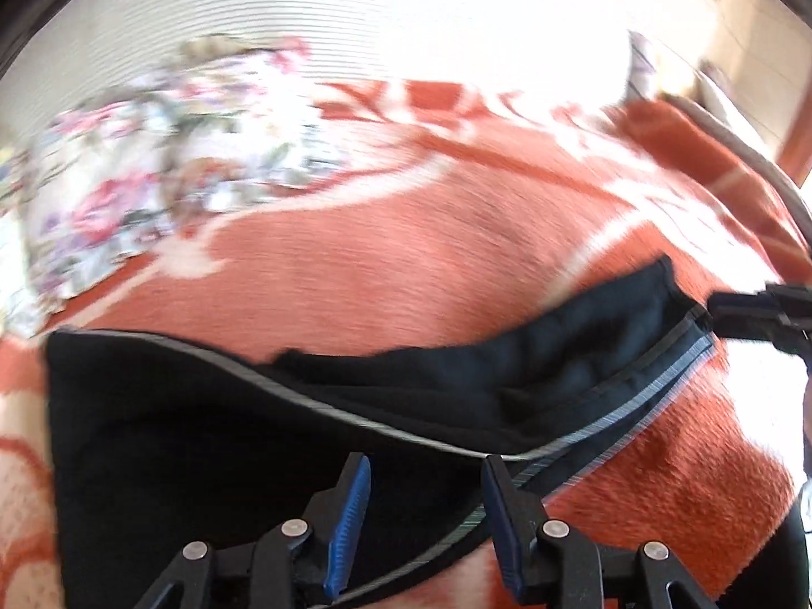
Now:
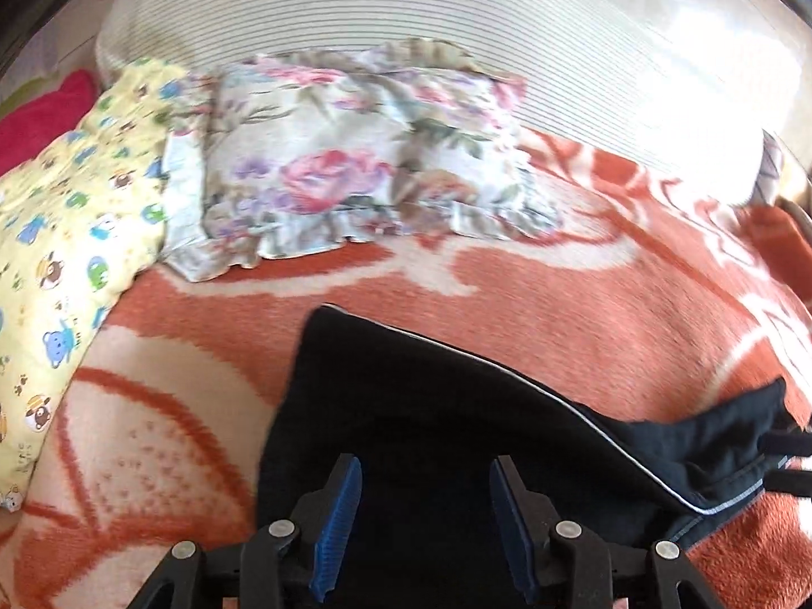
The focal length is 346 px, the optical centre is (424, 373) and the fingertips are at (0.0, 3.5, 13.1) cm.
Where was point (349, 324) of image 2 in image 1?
[67, 343]
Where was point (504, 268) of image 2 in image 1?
[259, 230]
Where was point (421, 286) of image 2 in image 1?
[176, 277]
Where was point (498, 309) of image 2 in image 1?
[245, 274]
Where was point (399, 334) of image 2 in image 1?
[107, 338]
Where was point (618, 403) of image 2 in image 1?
[392, 335]
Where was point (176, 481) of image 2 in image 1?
[30, 507]
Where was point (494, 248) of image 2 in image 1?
[254, 214]
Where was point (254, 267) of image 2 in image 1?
[65, 308]
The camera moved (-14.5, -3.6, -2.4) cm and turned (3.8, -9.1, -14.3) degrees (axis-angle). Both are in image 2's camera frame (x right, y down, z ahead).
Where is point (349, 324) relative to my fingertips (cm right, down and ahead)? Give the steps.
Same point in image 1: (67, 343)
Lens distortion: too large to triangulate
Depth by eye ≈ 17.9 cm
Right of the camera = (x - centre x) · depth / focal length = (349 - 424) · 17.9 / 346 = -3.9 cm
Down from the camera = (y - centre y) · depth / focal length = (324 - 373) · 17.9 / 346 = -2.5 cm
Offset = (right, down, depth) - fingertips = (-3.9, -2.5, 17.9) - (0.0, 3.5, 13.1) = (-3.9, -6.0, 4.8) cm
Between the fingers? no
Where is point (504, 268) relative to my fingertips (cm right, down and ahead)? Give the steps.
Same point in image 1: (259, 230)
Lens distortion: too large to triangulate
Depth by eye ≈ 31.2 cm
Right of the camera ≈ 7.6 cm
Down from the camera ≈ -10.0 cm
Offset = (right, down, depth) - fingertips = (7.6, -10.0, 31.2) - (0.0, 3.5, 13.1) = (7.6, -13.5, 18.1) cm
Between the fingers? no
